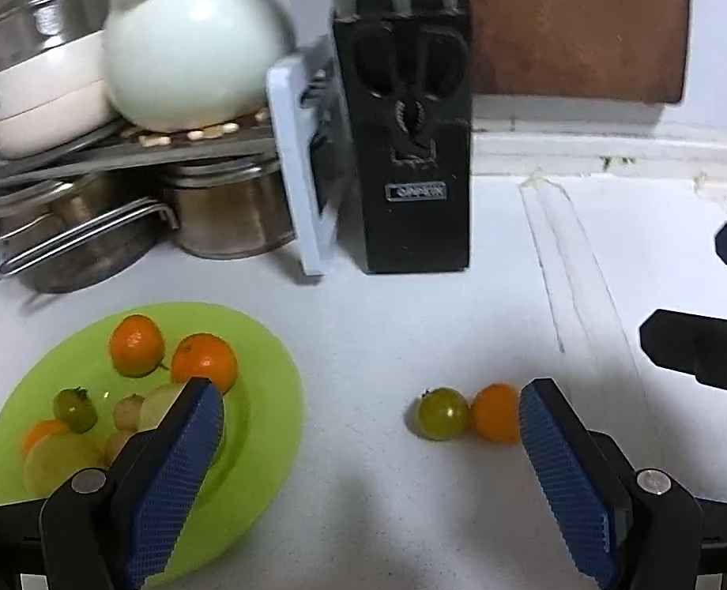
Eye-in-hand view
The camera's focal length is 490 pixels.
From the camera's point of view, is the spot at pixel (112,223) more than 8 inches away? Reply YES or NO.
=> YES.
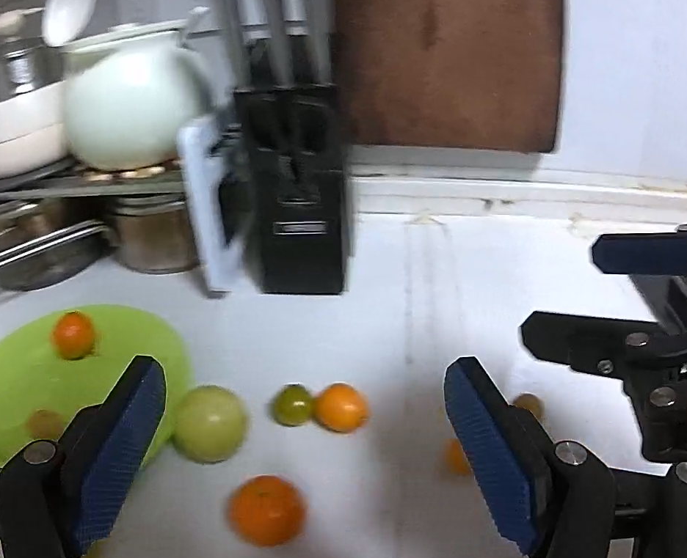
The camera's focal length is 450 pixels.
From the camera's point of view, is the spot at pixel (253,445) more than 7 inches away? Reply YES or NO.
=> YES.
